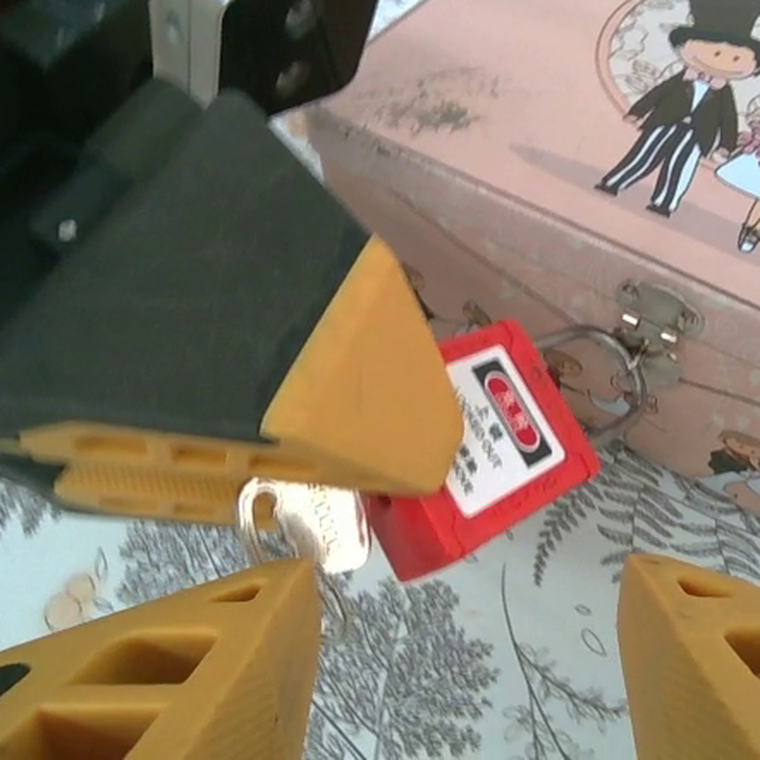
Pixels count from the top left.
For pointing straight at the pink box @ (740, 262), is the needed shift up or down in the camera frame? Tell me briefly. Needs to go up.
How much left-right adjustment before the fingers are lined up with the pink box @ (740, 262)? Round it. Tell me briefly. I'd say 0.07 metres right.
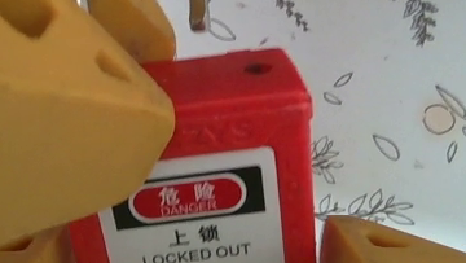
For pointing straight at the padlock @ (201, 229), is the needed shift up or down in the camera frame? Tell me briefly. Needs to go up.
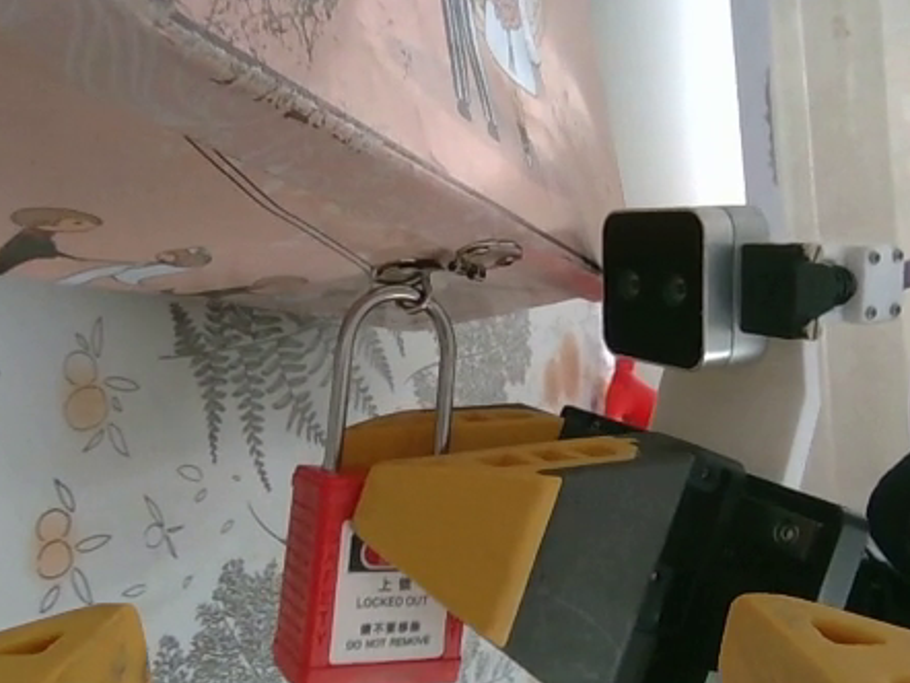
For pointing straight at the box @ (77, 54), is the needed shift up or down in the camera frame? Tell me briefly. Needs to go up.
